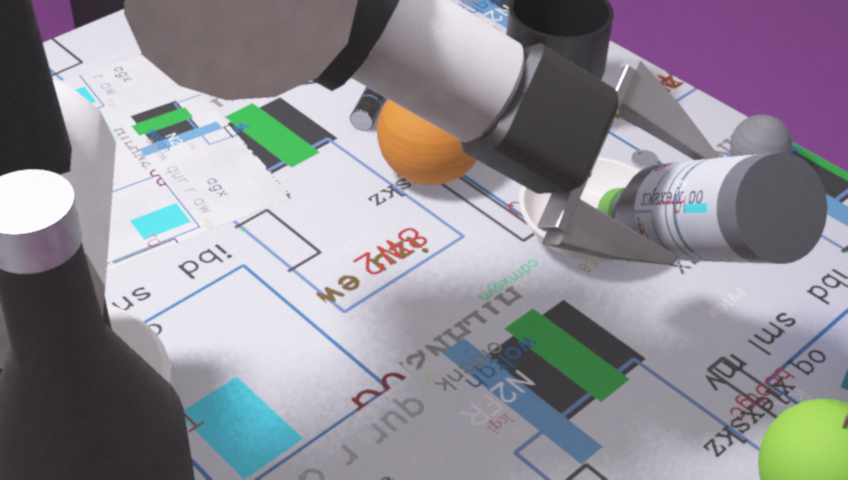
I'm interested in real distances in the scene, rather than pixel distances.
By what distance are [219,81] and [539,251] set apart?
0.322 meters

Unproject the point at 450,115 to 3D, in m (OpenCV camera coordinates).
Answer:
(0.013, -0.059, 0.588)

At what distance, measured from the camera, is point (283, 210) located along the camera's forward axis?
83.6 centimetres

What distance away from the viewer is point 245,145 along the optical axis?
2.906ft

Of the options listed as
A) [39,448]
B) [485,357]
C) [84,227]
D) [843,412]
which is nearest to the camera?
[39,448]

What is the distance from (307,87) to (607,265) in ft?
0.923

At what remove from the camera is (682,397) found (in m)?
0.725

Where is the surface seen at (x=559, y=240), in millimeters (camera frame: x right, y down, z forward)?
(68, 0, 616)

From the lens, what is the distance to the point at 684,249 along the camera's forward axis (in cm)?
63.0

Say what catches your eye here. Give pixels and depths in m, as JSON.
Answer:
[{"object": "bottle", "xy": [726, 208], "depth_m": 0.581}]

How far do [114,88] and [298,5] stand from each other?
441mm

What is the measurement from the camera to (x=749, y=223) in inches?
22.74

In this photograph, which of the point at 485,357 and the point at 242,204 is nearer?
the point at 485,357

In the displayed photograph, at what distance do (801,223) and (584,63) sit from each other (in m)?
0.302

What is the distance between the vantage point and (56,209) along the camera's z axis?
1.249 feet

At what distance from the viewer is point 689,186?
0.614 m

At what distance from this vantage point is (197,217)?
82.8 cm

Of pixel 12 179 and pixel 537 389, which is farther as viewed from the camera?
pixel 537 389
